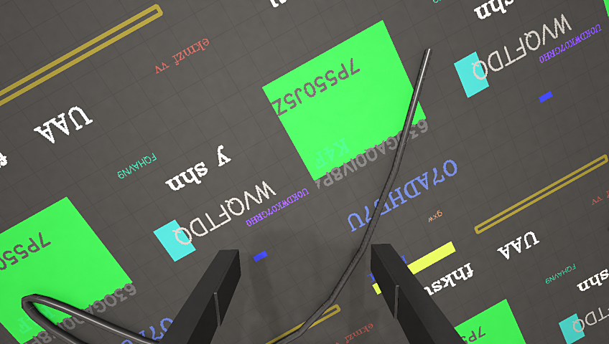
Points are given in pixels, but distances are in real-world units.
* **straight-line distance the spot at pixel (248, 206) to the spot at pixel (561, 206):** 0.230 m
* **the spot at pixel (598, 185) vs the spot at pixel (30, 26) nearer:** the spot at pixel (30, 26)
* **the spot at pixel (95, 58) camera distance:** 0.141 m
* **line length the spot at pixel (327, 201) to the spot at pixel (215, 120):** 0.090 m
